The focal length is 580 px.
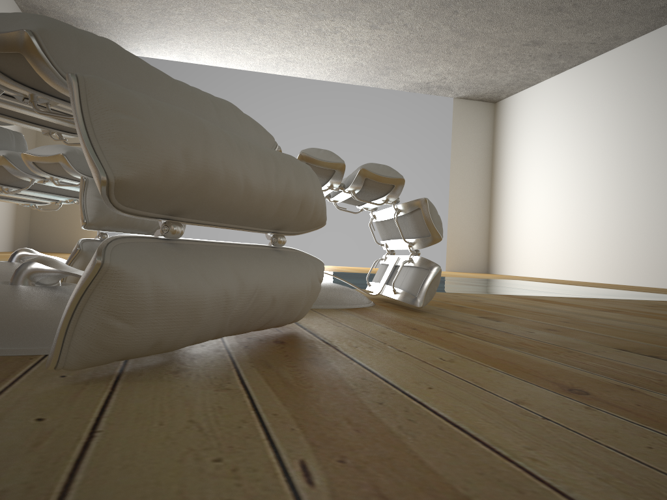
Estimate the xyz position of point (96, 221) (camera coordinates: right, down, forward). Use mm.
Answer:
(-593, -28, 1445)

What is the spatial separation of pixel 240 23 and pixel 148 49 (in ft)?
5.07

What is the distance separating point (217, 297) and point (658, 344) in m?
0.89

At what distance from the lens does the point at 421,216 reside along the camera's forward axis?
4.97ft

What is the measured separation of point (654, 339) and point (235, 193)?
94 cm

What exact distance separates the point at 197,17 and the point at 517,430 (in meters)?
6.00

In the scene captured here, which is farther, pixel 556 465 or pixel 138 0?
pixel 138 0

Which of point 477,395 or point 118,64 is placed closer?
point 477,395

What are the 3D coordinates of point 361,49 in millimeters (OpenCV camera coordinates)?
(308, -2045, 6430)

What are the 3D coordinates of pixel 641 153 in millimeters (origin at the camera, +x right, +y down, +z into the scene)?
(2976, -766, 5572)

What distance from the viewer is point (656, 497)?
352 mm

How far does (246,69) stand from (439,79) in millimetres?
2465

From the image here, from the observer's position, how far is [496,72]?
697 cm

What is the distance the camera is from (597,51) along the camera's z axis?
6.12m

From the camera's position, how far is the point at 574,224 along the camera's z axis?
6468 millimetres

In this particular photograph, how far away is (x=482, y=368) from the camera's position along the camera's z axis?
0.75 meters

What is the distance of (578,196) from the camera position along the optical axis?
21.1ft

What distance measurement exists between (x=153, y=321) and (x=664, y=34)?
613cm

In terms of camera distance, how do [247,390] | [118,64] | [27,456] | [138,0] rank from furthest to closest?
[138,0], [118,64], [247,390], [27,456]

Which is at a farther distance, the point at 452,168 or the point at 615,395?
the point at 452,168

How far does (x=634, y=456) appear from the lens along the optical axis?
0.43m

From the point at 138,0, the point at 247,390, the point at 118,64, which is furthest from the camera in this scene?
the point at 138,0

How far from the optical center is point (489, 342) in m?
1.01
